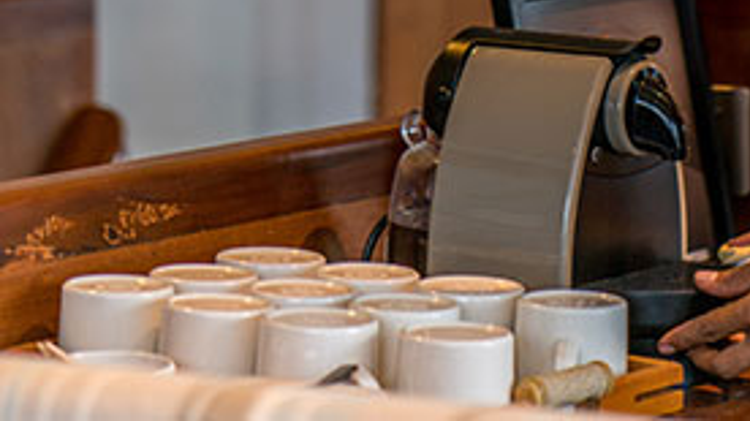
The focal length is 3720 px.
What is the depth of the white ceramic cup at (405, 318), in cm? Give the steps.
Opposite edges: (353, 306), (459, 306)
Physical span: about 7.3 cm
Apparent span = 459 - 353 = 106 px
Depth = focal length * physical span / apparent span = 3720 * 7.3 / 106 = 256.2 cm
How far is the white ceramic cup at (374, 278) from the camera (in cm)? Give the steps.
Opposite edges: (318, 276), (420, 276)
Physical span: about 7.4 cm
Apparent span = 420 - 318 = 102 px
Depth = focal length * physical span / apparent span = 3720 * 7.4 / 102 = 269.9 cm
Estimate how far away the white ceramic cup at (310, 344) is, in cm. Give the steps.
Opposite edges: (257, 344), (378, 344)
Physical span: about 8.1 cm
Apparent span = 378 - 257 = 121 px
Depth = focal length * physical span / apparent span = 3720 * 8.1 / 121 = 249.0 cm
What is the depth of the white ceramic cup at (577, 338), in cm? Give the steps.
Opposite edges: (513, 331), (629, 331)
Physical span: about 8.1 cm
Apparent span = 629 - 513 = 116 px
Depth = focal length * physical span / apparent span = 3720 * 8.1 / 116 = 259.8 cm
